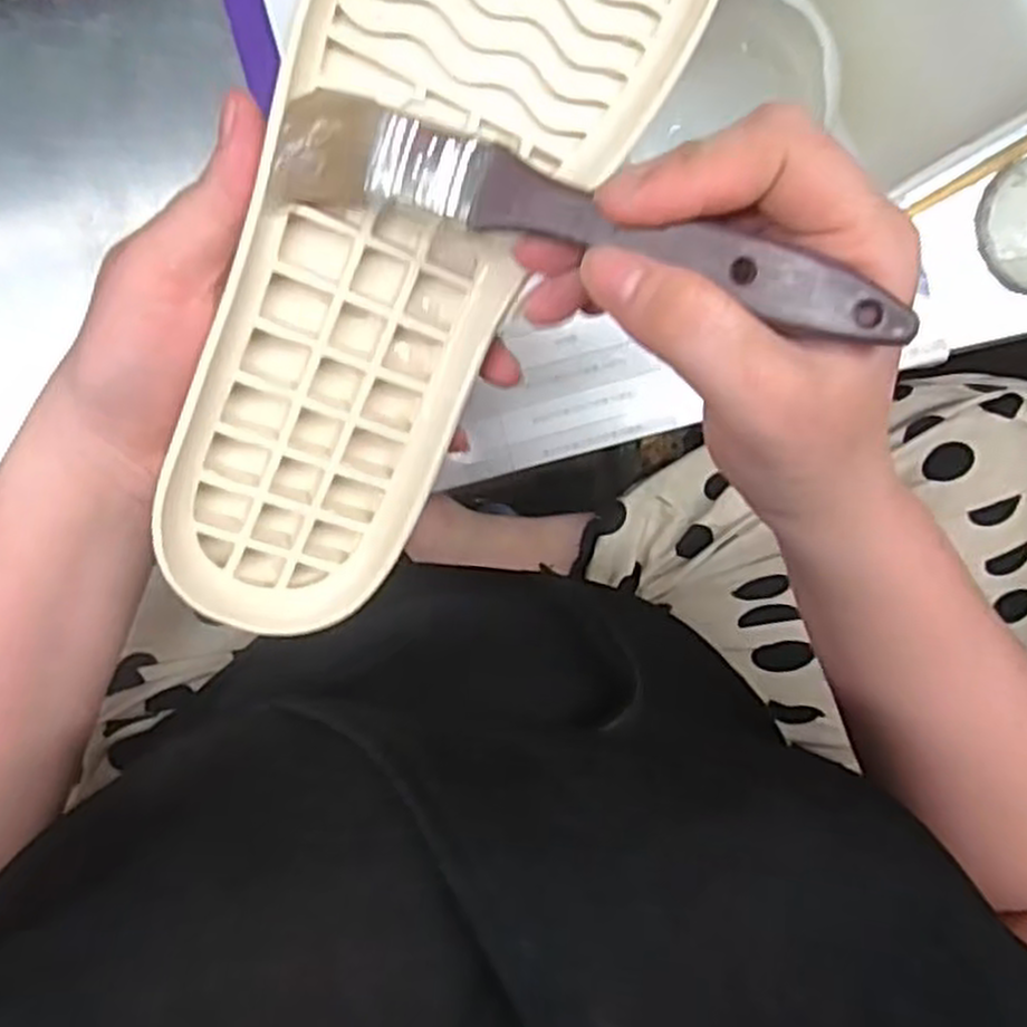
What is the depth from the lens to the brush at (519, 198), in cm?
23.5
